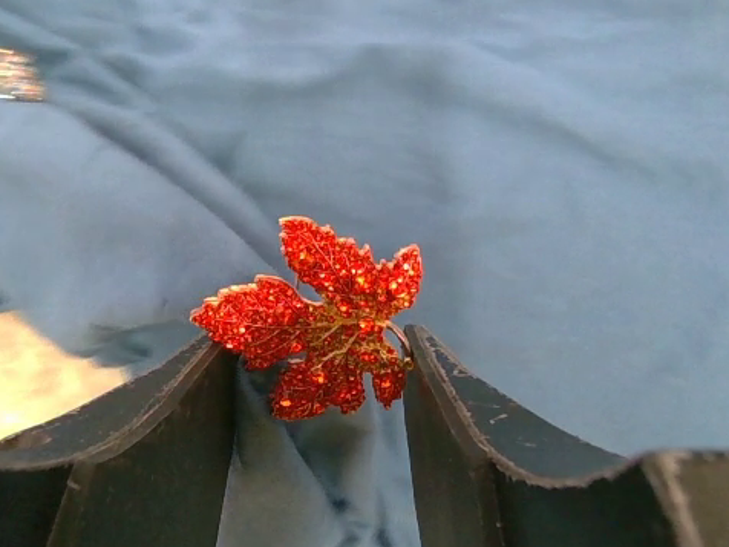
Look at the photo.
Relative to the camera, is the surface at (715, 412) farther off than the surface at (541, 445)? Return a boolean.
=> True
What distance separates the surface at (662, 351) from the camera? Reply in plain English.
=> Looking through the camera, the surface at (662, 351) is about 29.7 cm away.
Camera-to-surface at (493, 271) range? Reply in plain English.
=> The camera sees the surface at (493, 271) at a depth of 29.5 cm.
